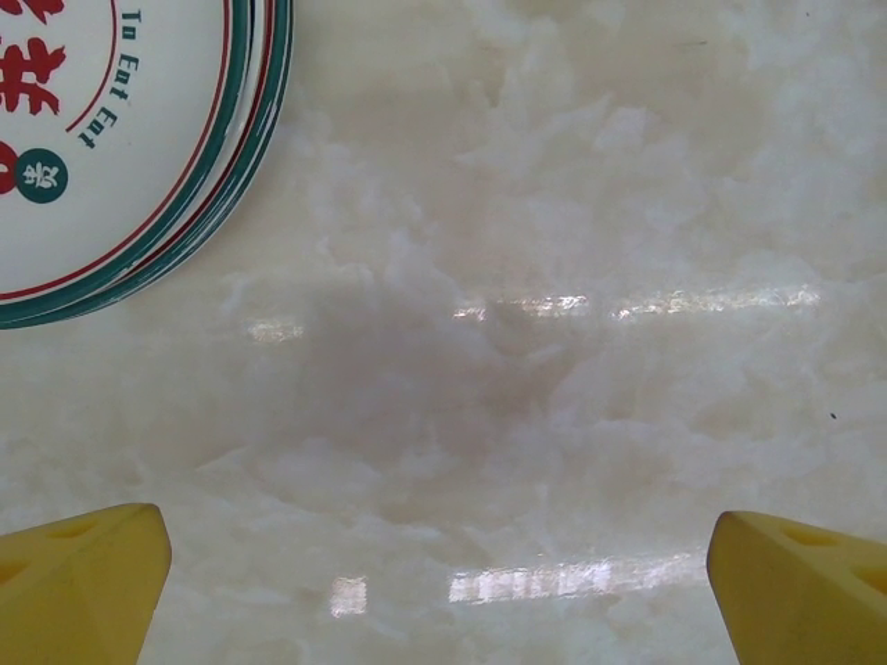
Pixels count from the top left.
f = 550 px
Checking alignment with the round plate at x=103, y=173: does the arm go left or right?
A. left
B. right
A.
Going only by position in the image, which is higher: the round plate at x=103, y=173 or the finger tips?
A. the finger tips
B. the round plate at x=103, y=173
B.
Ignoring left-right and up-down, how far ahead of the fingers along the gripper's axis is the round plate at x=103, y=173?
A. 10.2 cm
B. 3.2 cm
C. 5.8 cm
A.
